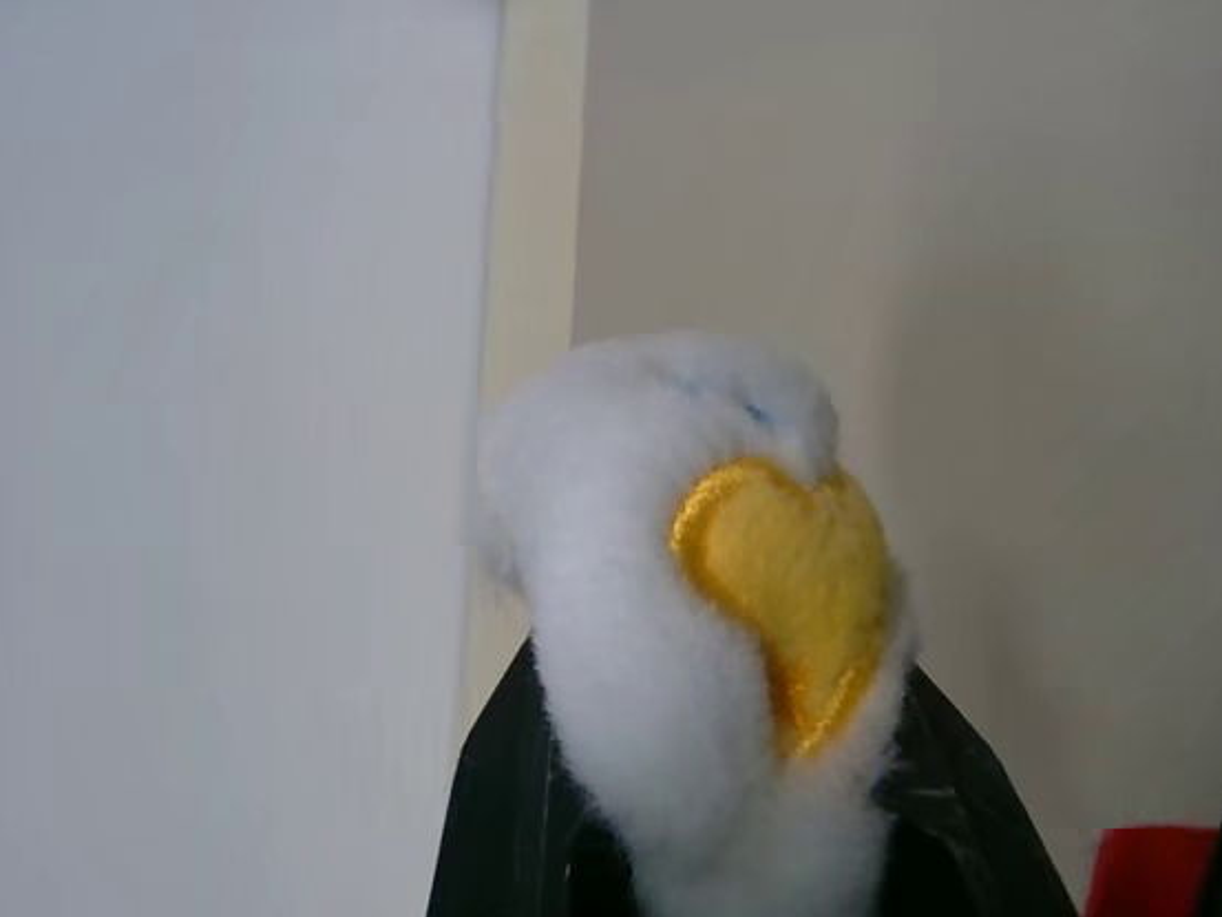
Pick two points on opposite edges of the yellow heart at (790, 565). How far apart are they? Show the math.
True size ≈ 2.0 cm
Opposite edges: (734, 458), (860, 696)
Size in the image = sqrt((860 - 734)^2 + (696 - 458)^2) = 269 px
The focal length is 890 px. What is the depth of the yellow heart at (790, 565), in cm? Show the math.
Distance = focal length * true size / size in the image = 890 * 2.0 / 269 = 6.6 cm
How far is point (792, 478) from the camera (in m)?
0.067
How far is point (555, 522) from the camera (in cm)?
6.6
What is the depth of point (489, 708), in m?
0.067
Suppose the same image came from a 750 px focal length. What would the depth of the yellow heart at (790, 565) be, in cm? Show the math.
Distance = focal length * true size / size in the image = 750 * 2.0 / 269 = 5.6 cm
